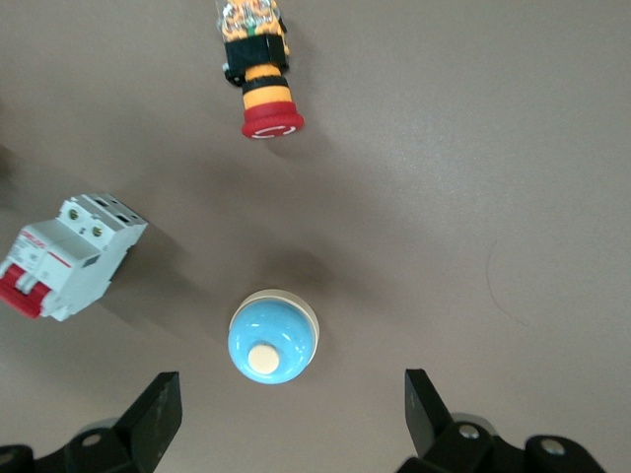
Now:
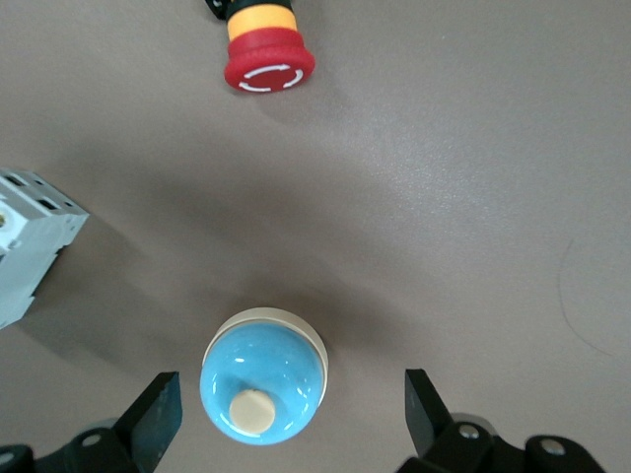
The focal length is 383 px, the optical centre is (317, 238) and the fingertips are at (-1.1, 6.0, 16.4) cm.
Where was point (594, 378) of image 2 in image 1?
[515, 341]
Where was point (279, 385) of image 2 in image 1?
[282, 342]
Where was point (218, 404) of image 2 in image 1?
[241, 355]
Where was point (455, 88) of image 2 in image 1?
[406, 130]
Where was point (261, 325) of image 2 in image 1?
[270, 302]
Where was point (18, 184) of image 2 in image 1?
[103, 205]
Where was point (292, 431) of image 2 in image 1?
[292, 374]
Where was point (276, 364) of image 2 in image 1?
[280, 328]
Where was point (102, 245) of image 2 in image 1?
[156, 245]
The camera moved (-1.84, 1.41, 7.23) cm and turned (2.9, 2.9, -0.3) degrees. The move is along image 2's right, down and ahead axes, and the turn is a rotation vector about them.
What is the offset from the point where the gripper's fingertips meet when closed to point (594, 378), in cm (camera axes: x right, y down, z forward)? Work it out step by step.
Match in image 1: (515, 341)
Lens distortion: small
Corrected for the turn = (515, 341) rotated by (-2.9, -2.9, 0.3) degrees = (493, 360)
Disparity in x = 493 − 594 = -101 px
Pixels from centre = 493 − 317 = 176 px
Depth = (focal length × move right − pixels from centre × move ahead) ÷ disparity = (383 × (-1.84) − 176 × 7.23) ÷ (-101) = (-704.72 − 1272.48) ÷ (-101) = -1977.2 ÷ (-101) = 19.6 cm
Right of the camera ≈ 14.3 cm
Down from the camera ≈ 7.3 cm
Offset = (right, down, depth) − fingertips = (14.3, 7.3, 19.6) − (-1.1, 6.0, 16.4) = (15.4, 1.3, 3.2) cm
Would the fingertips close on that exact spot? no
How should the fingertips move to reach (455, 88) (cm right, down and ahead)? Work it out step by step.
Match in image 1: (406, 130)
Lens distortion: small
Corrected for the turn = (406, 130) rotated by (-2.9, -2.9, 0.3) degrees = (385, 152)
Disparity in x = 385 − 455 = -70 px
Pixels from centre = 385 − 317 = 68 px
Depth = (focal length × move right − pixels from centre × move ahead) ÷ disparity = (383 × (-1.84) − 68 × 7.23) ÷ (-70) = (-704.72 − 491.64) ÷ (-70) = -1196.36 ÷ (-70) = 17.1 cm
Right of the camera = (x − centre x) × depth ÷ focal length = (455 − 317) × 17.1 ÷ 383 = 6.2 cm
Down from the camera = (y − centre y) × depth ÷ focal length = (88 − 238) × 17.1 ÷ 383 = -6.7 cm
Offset = (right, down, depth) − fingertips = (6.2, -6.7, 17.1) − (-1.1, 6.0, 16.4) = (7.3, -12.7, 0.7) cm
Would the fingertips close on that exact spot? no
